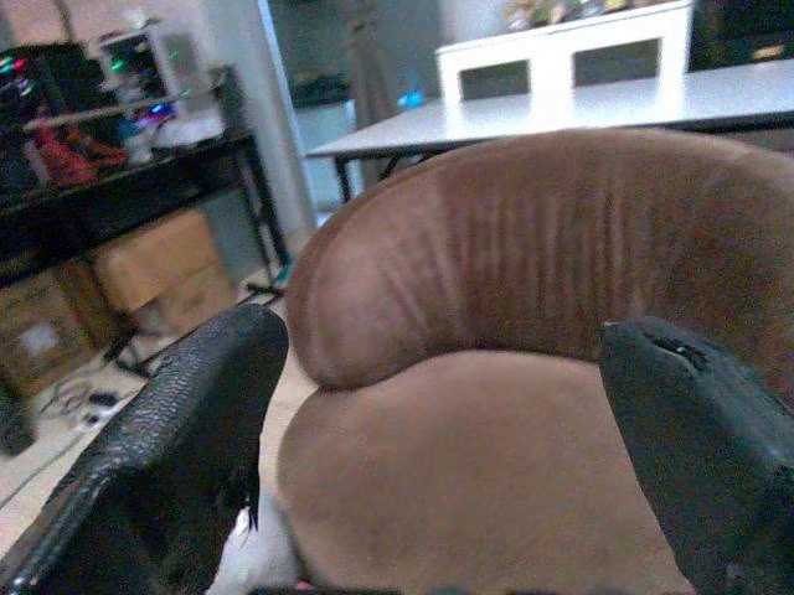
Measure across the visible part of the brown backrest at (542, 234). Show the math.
Real size ~ 38.4 cm
Endpoints: (540, 351), (544, 136)
Size in the image = sqrt((544 - 540)**2 + (351 - 136)**2) = 215 px
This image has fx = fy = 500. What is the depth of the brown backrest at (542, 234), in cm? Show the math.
Distance from the camera = focal length * real size / size in the image = 500 * 38.4 / 215 = 89.3 cm
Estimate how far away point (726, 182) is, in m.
0.686
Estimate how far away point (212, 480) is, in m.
0.069
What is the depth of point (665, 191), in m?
0.744
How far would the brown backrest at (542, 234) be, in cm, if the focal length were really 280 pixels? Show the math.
Distance from the camera = focal length * real size / size in the image = 280 * 38.4 / 215 = 50.0 cm
